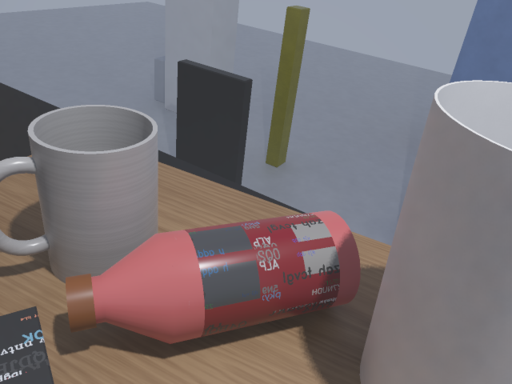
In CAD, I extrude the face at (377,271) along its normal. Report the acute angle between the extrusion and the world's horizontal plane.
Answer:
about 90°
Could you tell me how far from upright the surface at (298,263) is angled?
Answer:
about 43°
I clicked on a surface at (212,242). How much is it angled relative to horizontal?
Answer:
about 7°
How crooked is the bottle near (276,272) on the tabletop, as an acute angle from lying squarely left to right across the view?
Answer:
about 22°
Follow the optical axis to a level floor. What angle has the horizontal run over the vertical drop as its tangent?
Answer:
about 59°
